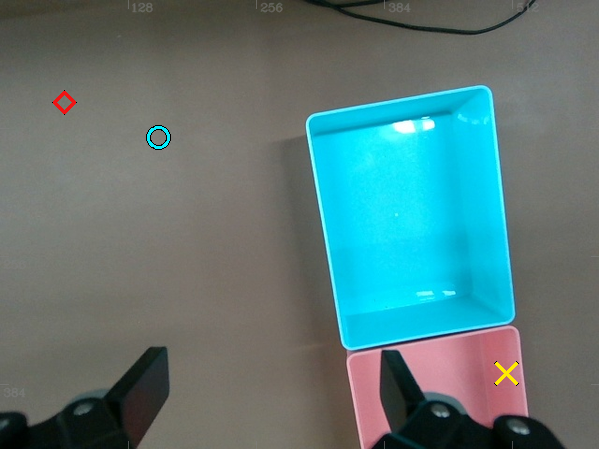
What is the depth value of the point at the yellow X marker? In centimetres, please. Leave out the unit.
53.7
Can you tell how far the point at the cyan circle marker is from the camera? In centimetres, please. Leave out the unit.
55.9
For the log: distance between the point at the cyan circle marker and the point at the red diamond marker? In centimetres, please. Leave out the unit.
15.5
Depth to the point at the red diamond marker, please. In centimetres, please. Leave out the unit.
55.3
